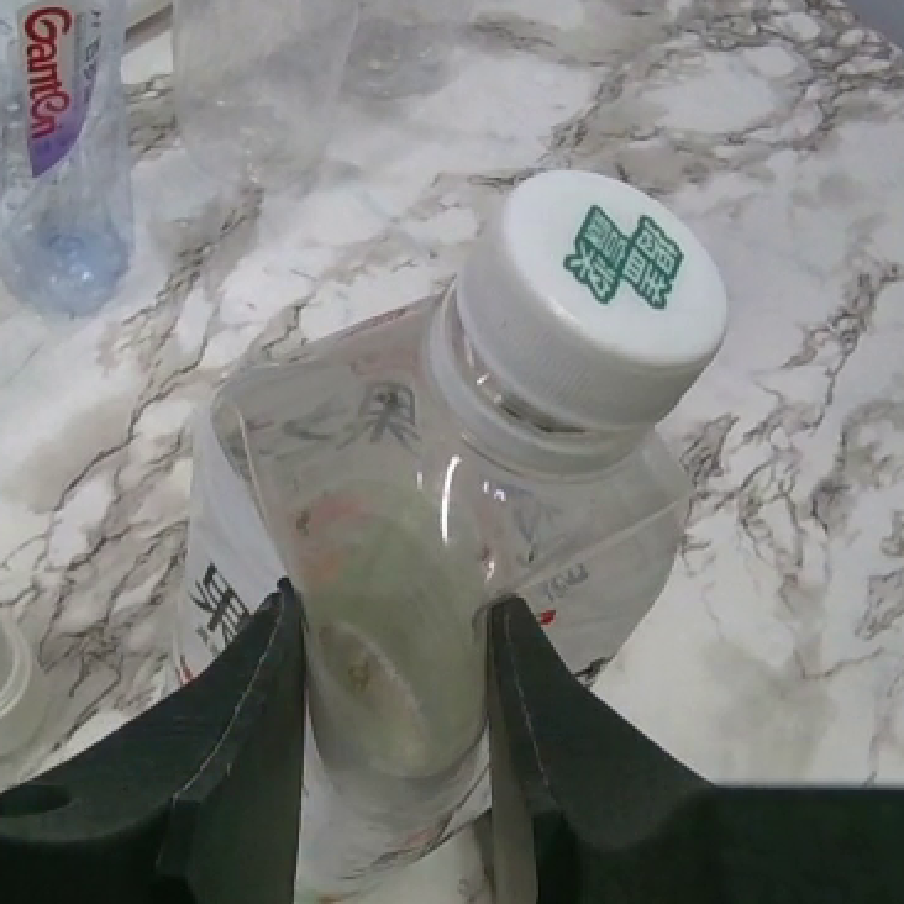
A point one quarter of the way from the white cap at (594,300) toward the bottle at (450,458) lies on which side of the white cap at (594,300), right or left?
Left.
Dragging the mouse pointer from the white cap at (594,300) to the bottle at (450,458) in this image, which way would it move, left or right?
Left.
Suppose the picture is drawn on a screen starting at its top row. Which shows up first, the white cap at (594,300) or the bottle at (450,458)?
The white cap.
